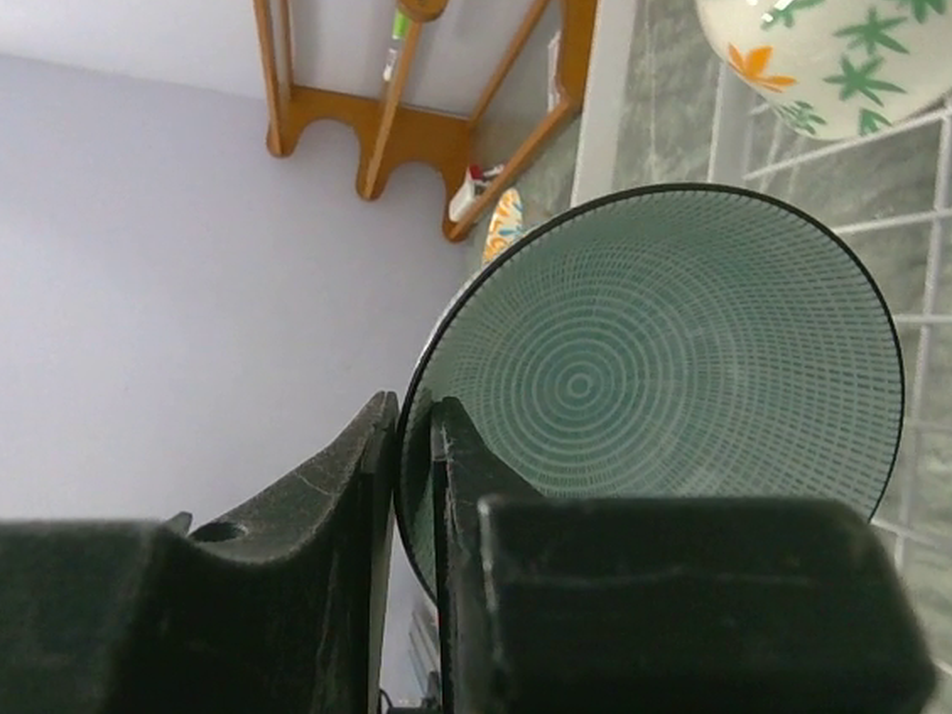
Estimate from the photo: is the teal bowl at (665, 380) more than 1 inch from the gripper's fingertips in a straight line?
Yes
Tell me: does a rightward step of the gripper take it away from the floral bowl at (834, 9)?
No
